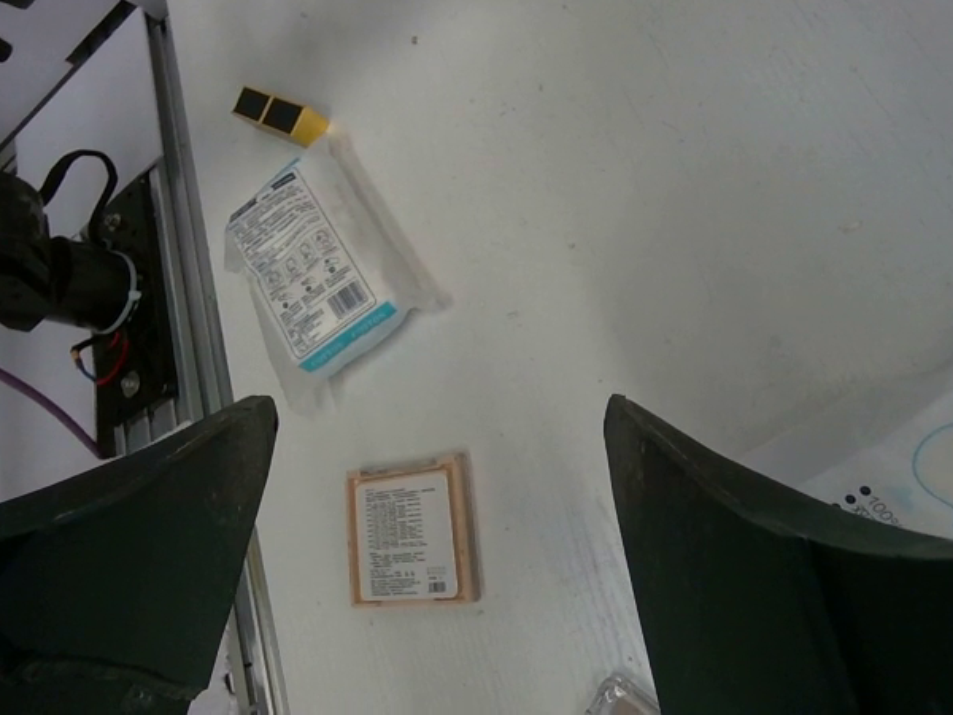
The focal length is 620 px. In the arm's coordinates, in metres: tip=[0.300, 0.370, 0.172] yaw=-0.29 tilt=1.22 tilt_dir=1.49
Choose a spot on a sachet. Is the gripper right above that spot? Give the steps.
Sachet: pixel (310, 270)
Where the gripper would land: (618, 464)
Gap right in the picture ≈ -0.149 m
Gap up in the picture ≈ 0.105 m
Picture right, in the arm's axes = (cos(yaw), sin(yaw)) = (cos(-0.29), sin(-0.29)) = (0.958, -0.286)
Picture up, in the arm's axes = (-sin(yaw), cos(yaw)) = (0.286, 0.958)
Move = gap right × picture right + gap up × picture up = -0.149 × (0.958, -0.286) + 0.105 × (0.286, 0.958) = (-0.113, 0.143) m
Target = tip + move = (0.300, 0.370) + (-0.113, 0.143) = (0.187, 0.513) m
Distance to move = √((-0.113)² + 0.143²) = 0.182 m
Lined up (within 0.02 m)? 0.182 ≥ 0.02, so no
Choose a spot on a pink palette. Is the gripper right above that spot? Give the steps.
Pink palette: pixel (413, 529)
Where the gripper would land: (618, 464)
Gap right in the picture ≈ -0.104 m
Gap up in the picture ≈ -0.029 m
Picture right, in the arm's axes = (cos(yaw), sin(yaw)) = (cos(-0.29), sin(-0.29)) = (0.958, -0.286)
Picture up, in the arm's axes = (-sin(yaw), cos(yaw)) = (0.286, 0.958)
Move = gap right × picture right + gap up × picture up = -0.104 × (0.958, -0.286) + (-0.029) × (0.286, 0.958) = (-0.108, 0.002) m
Target = tip + move = (0.300, 0.370) + (-0.108, 0.002) = (0.192, 0.372) m
Distance to move = √((-0.108)² + 0.002²) = 0.108 m
Lined up (within 0.02 m)? 0.108 ≥ 0.02, so no
